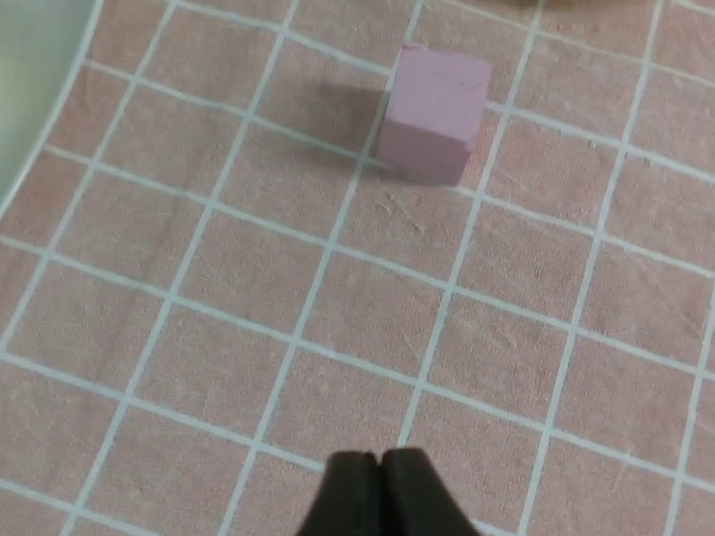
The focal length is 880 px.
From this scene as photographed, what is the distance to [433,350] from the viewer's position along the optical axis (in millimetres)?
322

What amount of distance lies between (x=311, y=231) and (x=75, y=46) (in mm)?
114

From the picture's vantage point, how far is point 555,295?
13.09 inches

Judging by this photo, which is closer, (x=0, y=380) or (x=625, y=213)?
(x=0, y=380)

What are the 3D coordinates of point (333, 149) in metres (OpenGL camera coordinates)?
(-0.010, 0.047, -0.348)

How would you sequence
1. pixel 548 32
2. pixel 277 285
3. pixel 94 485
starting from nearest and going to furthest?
pixel 94 485 < pixel 277 285 < pixel 548 32

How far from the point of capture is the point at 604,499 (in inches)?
12.08

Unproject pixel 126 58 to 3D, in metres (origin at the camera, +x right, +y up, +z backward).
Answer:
(-0.094, 0.085, -0.357)

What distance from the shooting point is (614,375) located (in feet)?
1.060

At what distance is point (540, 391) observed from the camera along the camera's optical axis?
0.319 metres

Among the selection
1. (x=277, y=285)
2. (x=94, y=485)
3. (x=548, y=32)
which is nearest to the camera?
(x=94, y=485)

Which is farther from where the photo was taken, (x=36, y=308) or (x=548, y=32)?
(x=548, y=32)

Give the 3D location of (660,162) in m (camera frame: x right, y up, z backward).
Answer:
(0.121, 0.042, -0.355)

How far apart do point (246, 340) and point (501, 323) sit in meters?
0.095

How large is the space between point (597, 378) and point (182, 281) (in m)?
0.157

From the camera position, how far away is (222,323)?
1.050 feet

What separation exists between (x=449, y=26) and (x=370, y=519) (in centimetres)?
30.8

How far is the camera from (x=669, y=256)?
341 mm

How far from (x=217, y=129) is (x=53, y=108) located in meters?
0.061

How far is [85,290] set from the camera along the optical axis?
321mm

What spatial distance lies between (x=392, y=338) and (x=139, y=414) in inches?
3.72

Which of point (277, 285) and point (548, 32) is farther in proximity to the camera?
point (548, 32)

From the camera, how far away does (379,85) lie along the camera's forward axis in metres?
0.359
